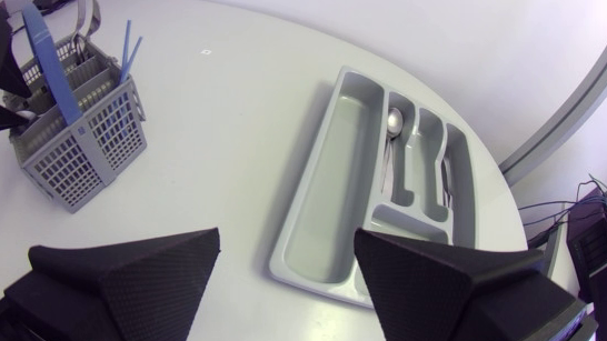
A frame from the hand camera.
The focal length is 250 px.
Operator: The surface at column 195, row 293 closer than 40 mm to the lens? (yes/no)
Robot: no
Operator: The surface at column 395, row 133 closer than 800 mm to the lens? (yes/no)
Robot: yes
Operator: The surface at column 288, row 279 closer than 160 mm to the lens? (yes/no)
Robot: no
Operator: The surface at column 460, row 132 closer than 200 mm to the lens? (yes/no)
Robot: no
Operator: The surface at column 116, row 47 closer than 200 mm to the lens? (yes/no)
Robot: no
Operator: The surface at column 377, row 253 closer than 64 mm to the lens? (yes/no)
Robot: no
